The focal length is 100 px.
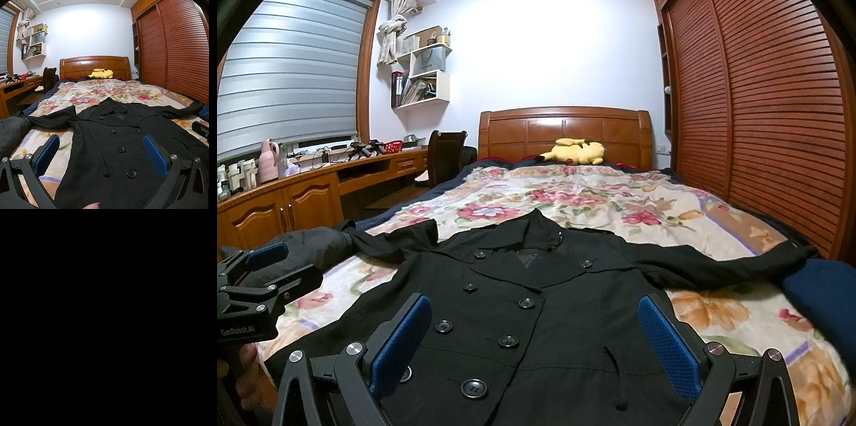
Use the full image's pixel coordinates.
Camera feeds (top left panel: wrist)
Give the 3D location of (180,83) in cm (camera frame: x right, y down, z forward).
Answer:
(79.4, -22.3, 79.5)

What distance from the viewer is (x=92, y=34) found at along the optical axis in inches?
64.57

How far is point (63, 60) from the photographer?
166.8 centimetres

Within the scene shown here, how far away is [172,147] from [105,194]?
0.759ft

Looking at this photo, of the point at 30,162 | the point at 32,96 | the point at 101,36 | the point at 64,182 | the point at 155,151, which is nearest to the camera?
the point at 30,162

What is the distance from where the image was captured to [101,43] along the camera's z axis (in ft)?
5.650

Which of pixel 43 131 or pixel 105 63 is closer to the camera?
pixel 43 131

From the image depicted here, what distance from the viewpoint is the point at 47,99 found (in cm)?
80.1

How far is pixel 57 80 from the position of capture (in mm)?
1619

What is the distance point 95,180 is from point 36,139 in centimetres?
28.4

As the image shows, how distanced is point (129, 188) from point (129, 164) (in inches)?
2.75

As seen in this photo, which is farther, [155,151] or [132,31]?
[132,31]

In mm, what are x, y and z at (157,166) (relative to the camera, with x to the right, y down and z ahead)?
(50, 56, 69)

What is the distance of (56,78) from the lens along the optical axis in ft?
5.252

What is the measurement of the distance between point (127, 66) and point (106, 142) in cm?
185.7

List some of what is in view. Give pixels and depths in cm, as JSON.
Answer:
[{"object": "black double-breasted coat", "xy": [112, 145], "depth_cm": 28.9}, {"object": "bed", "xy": [77, 98], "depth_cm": 80.2}, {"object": "wooden headboard", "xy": [95, 66], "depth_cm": 177.1}, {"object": "yellow plush toy", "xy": [101, 74], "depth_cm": 164.1}]

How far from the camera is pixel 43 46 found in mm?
1410

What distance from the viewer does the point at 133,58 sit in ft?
6.188
